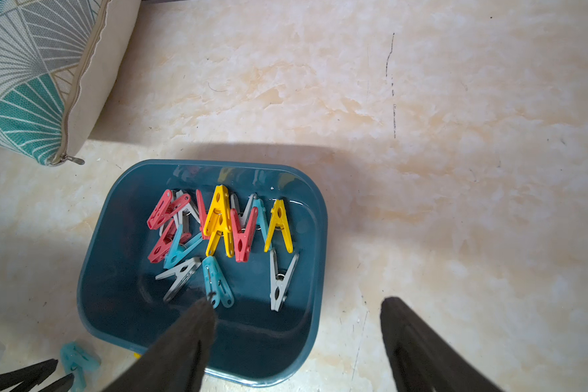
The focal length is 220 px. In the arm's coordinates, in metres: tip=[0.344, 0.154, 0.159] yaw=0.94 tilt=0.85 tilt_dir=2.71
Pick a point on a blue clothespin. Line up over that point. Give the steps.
Blue clothespin: pixel (216, 285)
Spot straight below the gripper: (318, 301)
Gap right in the picture ≈ -0.114 m
Gap up in the picture ≈ 0.008 m
Picture right, in the arm's axes = (cos(yaw), sin(yaw)) = (cos(0.94), sin(0.94)) = (0.590, 0.808)
Picture up, in the arm's axes = (-sin(yaw), cos(yaw)) = (-0.808, 0.590)
Move = gap right * picture right + gap up * picture up = -0.114 * (0.590, 0.808) + 0.008 * (-0.808, 0.590) = (-0.074, -0.087) m
Goal = tip + move = (0.344, 0.154) + (-0.074, -0.087) = (0.270, 0.067) m
Length of the move = sqrt((-0.074)^2 + (-0.087)^2) = 0.114 m
Lined up already (within 0.02 m)? 0.114 >= 0.02, so no
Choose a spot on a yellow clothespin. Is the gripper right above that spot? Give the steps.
Yellow clothespin: pixel (278, 219)
Spot straight below the gripper: (318, 301)
Gap right in the picture ≈ -0.047 m
Gap up in the picture ≈ 0.073 m
Picture right, in the arm's axes = (cos(yaw), sin(yaw)) = (cos(0.94), sin(0.94)) = (0.590, 0.808)
Picture up, in the arm's axes = (-sin(yaw), cos(yaw)) = (-0.808, 0.590)
Move = gap right * picture right + gap up * picture up = -0.047 * (0.590, 0.808) + 0.073 * (-0.808, 0.590) = (-0.087, 0.005) m
Goal = tip + move = (0.344, 0.154) + (-0.087, 0.005) = (0.257, 0.159) m
Length of the move = sqrt((-0.087)^2 + 0.005^2) = 0.087 m
Lined up (within 0.02 m)? 0.087 >= 0.02, so no
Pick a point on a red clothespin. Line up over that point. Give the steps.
Red clothespin: pixel (243, 239)
Spot straight below the gripper: (318, 301)
Gap right in the picture ≈ -0.083 m
Gap up in the picture ≈ 0.051 m
Picture right, in the arm's axes = (cos(yaw), sin(yaw)) = (cos(0.94), sin(0.94)) = (0.590, 0.808)
Picture up, in the arm's axes = (-sin(yaw), cos(yaw)) = (-0.808, 0.590)
Move = gap right * picture right + gap up * picture up = -0.083 * (0.590, 0.808) + 0.051 * (-0.808, 0.590) = (-0.090, -0.037) m
Goal = tip + move = (0.344, 0.154) + (-0.090, -0.037) = (0.254, 0.117) m
Length of the move = sqrt((-0.090)^2 + (-0.037)^2) = 0.097 m
Lined up already (within 0.02 m)? 0.097 >= 0.02, so no
